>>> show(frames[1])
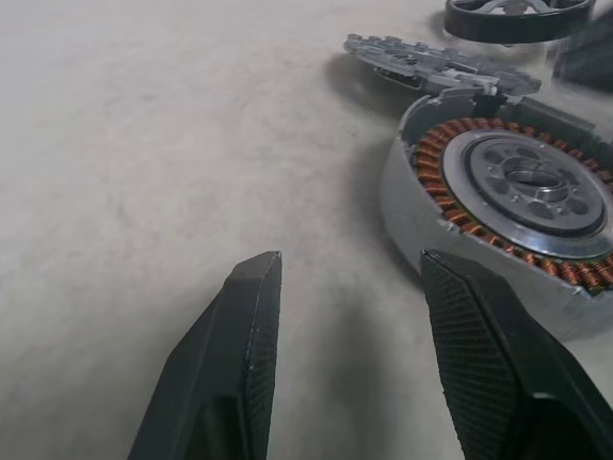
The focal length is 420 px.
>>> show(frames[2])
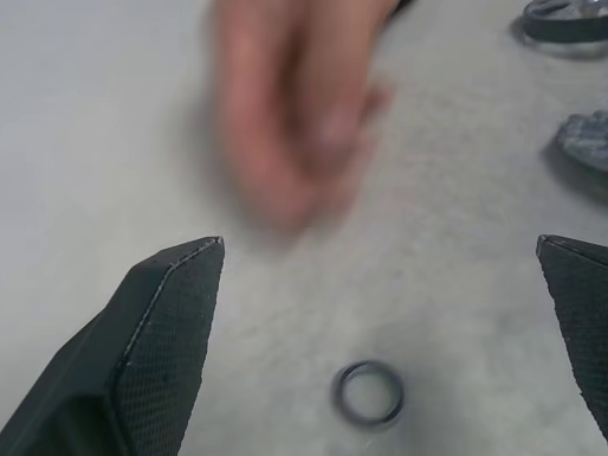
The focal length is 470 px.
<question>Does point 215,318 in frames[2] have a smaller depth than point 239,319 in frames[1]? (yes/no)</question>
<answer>no</answer>
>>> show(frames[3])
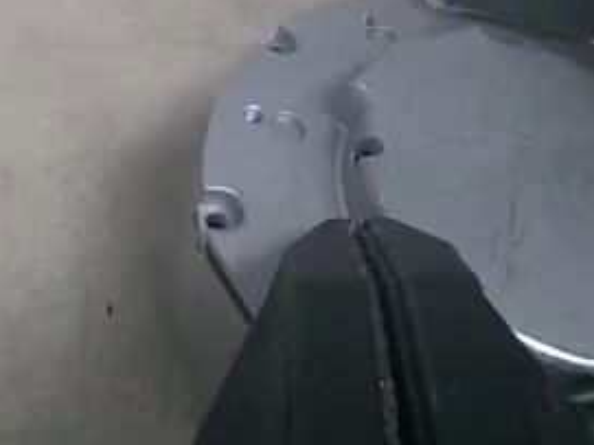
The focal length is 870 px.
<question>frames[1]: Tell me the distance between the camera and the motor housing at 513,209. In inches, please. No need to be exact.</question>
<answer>roughly 4 inches</answer>
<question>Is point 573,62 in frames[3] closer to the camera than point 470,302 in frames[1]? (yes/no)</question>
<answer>no</answer>
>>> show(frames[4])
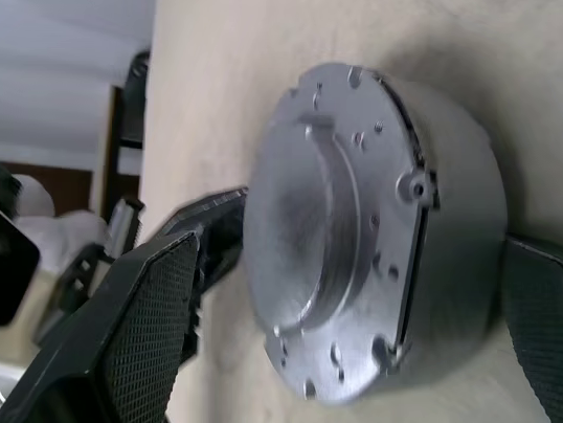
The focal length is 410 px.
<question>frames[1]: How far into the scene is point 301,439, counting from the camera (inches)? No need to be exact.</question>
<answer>roughly 3 inches</answer>
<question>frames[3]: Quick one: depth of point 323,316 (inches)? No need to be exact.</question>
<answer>roughly 3 inches</answer>
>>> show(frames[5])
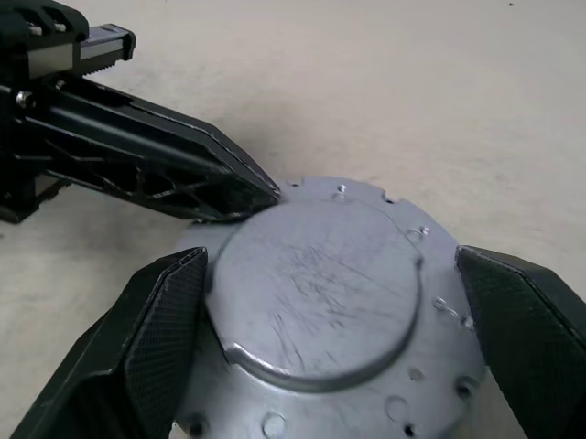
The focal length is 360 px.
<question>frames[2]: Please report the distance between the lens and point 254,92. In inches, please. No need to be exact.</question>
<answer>roughly 5 inches</answer>
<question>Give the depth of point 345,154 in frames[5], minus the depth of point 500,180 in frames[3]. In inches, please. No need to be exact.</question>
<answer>3 inches</answer>
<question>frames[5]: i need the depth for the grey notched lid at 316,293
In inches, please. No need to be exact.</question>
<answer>roughly 4 inches</answer>
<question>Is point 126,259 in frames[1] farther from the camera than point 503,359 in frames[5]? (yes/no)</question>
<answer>yes</answer>
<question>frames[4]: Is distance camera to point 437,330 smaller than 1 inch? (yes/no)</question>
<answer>no</answer>
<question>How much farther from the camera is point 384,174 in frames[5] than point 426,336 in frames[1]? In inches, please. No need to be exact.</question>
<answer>4 inches</answer>
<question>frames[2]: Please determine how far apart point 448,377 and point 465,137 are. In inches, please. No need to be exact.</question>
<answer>roughly 4 inches</answer>
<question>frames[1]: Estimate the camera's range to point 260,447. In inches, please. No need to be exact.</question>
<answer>roughly 3 inches</answer>
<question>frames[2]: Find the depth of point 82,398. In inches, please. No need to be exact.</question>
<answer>roughly 2 inches</answer>
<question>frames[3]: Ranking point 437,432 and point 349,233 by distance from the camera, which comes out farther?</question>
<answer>point 349,233</answer>
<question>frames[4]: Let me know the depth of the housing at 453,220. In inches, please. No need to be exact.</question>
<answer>roughly 3 inches</answer>
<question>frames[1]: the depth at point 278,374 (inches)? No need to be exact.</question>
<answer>roughly 3 inches</answer>
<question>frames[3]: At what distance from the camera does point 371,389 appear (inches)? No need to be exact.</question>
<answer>roughly 3 inches</answer>
